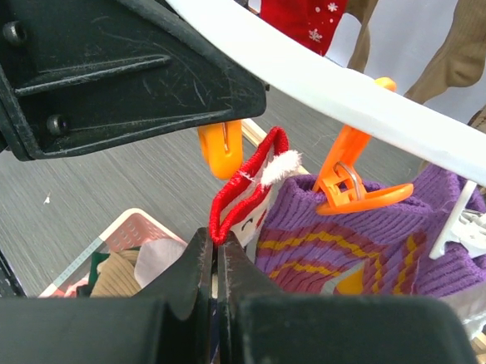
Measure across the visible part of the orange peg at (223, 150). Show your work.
True span ≈ 1.6 cm
Edge pixels: (203, 154), (243, 148)
Apparent span = √((243 - 203)² + (154 - 148)²) = 40 px
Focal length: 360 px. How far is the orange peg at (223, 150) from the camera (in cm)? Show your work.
Depth = focal length × true span / apparent span = 360 × 1.6 / 40 = 14.4 cm
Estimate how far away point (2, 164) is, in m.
0.65
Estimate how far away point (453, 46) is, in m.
0.47
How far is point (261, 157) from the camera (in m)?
0.15
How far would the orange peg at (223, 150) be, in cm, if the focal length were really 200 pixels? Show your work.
Depth = focal length × true span / apparent span = 200 × 1.6 / 40 = 8.0 cm
